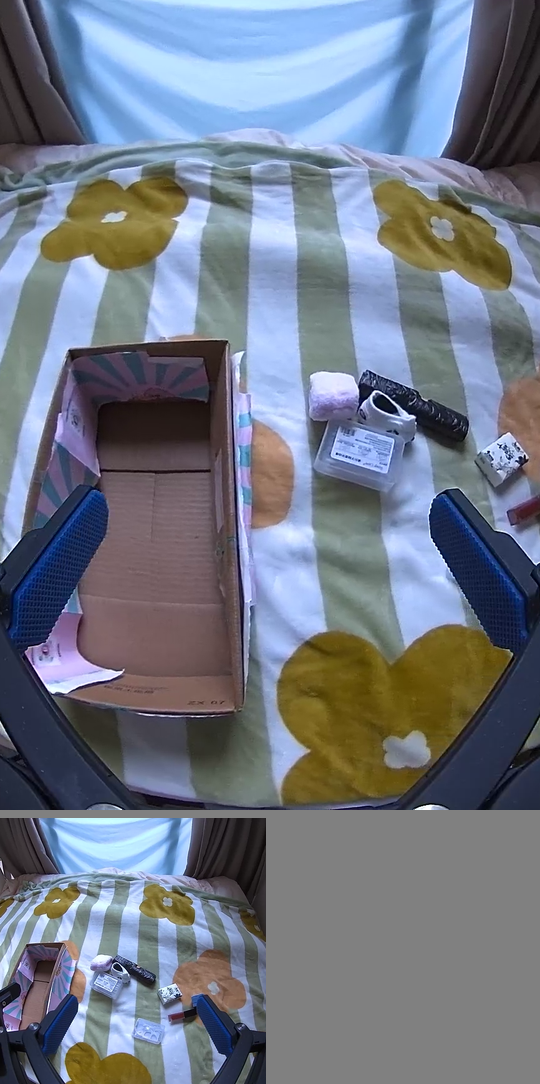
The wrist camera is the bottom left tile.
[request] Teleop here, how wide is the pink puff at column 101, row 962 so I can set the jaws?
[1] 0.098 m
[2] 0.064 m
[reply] [2]
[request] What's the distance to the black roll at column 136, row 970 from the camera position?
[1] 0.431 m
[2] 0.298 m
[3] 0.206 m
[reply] [1]
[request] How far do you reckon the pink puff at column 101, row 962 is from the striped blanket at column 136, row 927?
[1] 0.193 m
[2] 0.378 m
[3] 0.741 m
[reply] [1]
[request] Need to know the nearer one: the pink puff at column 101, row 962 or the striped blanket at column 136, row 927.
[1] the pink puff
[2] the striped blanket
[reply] [1]
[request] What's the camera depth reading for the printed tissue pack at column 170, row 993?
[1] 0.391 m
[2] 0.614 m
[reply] [1]
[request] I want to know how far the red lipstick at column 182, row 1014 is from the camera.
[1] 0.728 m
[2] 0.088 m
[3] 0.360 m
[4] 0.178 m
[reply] [3]
